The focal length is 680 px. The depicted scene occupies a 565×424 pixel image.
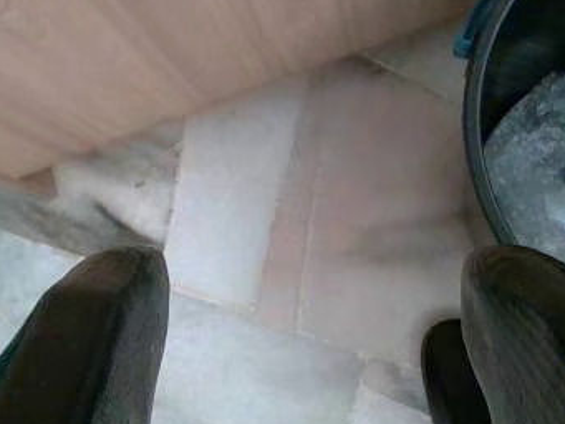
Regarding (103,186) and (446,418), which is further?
(103,186)

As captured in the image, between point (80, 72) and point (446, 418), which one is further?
point (446, 418)

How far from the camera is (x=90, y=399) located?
61mm

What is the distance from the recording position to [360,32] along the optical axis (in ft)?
1.965

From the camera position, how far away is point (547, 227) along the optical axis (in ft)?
1.916

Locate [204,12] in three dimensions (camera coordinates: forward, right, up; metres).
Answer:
(0.461, -0.054, 0.137)

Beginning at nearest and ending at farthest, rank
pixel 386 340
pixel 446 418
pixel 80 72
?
pixel 80 72 → pixel 446 418 → pixel 386 340

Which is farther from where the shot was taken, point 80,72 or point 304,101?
point 304,101

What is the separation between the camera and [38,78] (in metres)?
0.474

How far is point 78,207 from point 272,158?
0.223 metres

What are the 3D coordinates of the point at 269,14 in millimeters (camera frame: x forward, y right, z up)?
(499, -10, 146)

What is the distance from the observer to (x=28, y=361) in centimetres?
6.5

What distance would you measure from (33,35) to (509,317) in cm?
39.9

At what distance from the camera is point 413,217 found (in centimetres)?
68.1

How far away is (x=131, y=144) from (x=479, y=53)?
439mm

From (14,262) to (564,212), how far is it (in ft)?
1.868

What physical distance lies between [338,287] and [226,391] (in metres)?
0.156

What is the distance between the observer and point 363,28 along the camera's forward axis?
0.591m

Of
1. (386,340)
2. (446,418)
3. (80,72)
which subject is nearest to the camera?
(80,72)

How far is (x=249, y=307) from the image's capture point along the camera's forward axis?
27.26 inches

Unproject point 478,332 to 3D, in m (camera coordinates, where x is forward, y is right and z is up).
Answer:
(0.097, 0.028, -0.017)

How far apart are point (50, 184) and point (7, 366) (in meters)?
0.713

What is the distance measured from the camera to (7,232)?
29.58 inches
